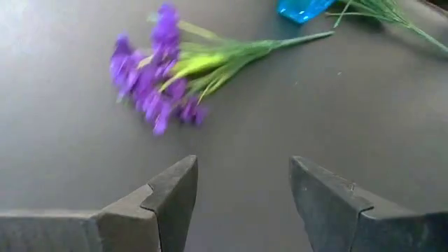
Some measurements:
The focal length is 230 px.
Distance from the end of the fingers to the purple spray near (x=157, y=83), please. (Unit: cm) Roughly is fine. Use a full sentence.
From the end effector fingertips to the purple spray near (x=157, y=83) it is 16 centimeters.
